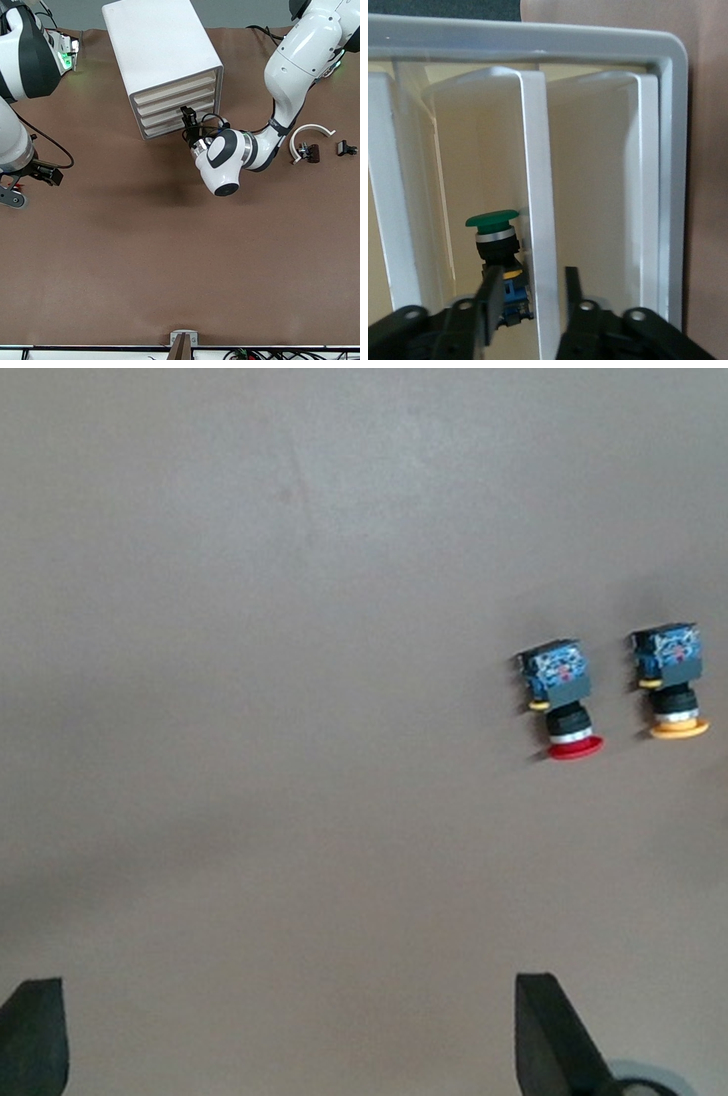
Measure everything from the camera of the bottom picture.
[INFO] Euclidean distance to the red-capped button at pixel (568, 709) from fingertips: 0.39 m
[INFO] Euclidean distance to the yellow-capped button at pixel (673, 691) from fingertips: 0.45 m
